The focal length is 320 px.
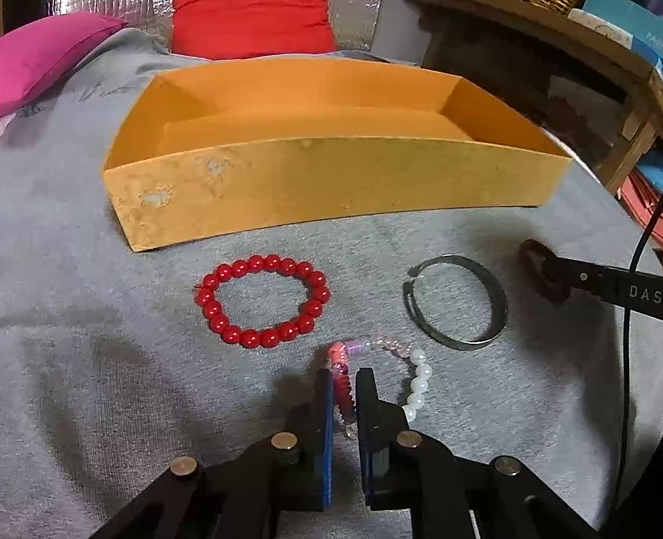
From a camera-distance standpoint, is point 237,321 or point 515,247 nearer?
point 237,321

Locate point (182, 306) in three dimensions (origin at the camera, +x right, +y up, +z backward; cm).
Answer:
(-8.0, -1.9, -15.9)

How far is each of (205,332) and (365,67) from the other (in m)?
0.321

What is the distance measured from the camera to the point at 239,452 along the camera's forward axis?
0.378ft

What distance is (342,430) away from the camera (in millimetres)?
126

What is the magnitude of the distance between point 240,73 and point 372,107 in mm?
161

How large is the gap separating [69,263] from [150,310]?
8.7 centimetres

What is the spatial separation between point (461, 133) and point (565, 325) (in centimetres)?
26.8

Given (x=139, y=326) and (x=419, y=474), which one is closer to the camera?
(x=419, y=474)

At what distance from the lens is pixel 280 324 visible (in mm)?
157

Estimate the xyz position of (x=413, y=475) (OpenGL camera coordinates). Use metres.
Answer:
(0.021, -0.052, -0.067)

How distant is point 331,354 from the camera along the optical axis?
0.464 feet

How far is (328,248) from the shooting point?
19.3cm

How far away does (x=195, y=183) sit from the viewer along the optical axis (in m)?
0.157

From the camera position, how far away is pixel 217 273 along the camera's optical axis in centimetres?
16.8

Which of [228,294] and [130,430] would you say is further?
[228,294]

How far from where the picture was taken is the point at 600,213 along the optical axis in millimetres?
312
